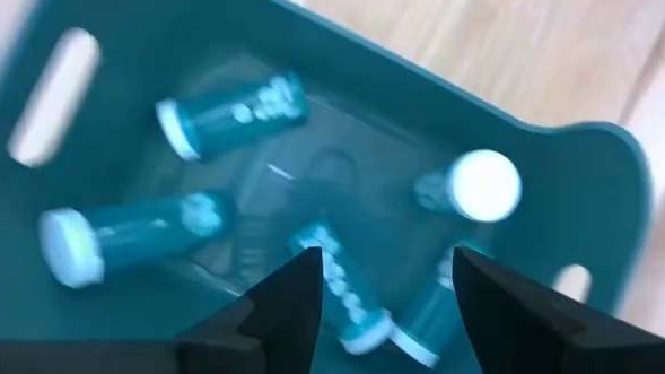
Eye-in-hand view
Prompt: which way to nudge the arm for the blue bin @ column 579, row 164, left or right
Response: right

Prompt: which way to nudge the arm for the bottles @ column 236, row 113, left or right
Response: left

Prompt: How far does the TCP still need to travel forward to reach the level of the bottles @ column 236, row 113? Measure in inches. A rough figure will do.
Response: 3 in

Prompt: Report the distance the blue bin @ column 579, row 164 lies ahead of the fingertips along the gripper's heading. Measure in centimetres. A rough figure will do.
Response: 4 cm

